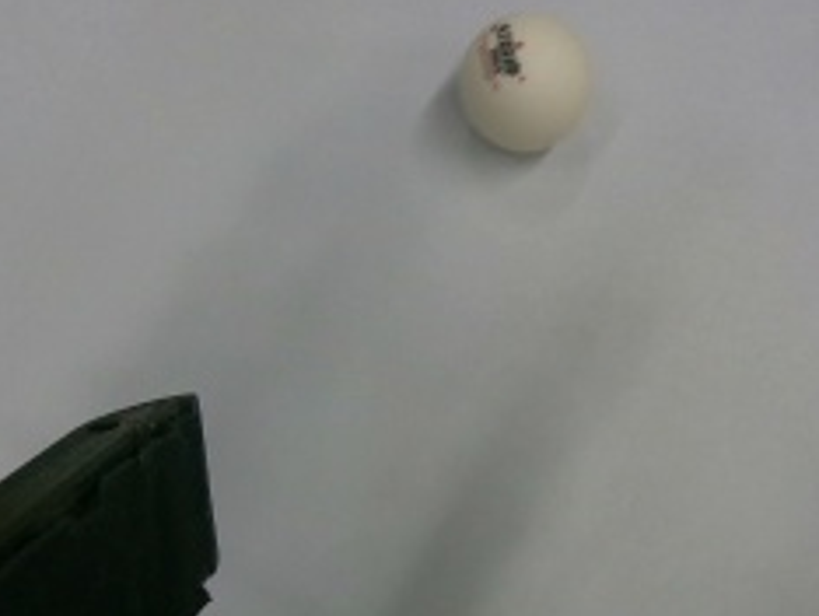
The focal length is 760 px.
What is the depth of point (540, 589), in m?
0.224
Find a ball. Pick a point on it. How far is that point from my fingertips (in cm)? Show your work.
Where the fingertips would meet: at (579, 450), depth: about 11.4 cm
Ball: at (526, 85), depth: about 21.7 cm
Ahead = object depth - fingertip depth = 21.7 - 11.4 = 10.3 cm
Right of the fingertips: about -0.6 cm
Down from the fingertips: about -9.7 cm
Straight-line distance = sqrt(ahead^2 + right^2 + down^2) = sqrt(10.3^2 + (-0.6)^2 + (-9.7)^2) = 14.2 cm
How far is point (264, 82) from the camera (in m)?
0.251
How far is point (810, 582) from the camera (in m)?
0.230
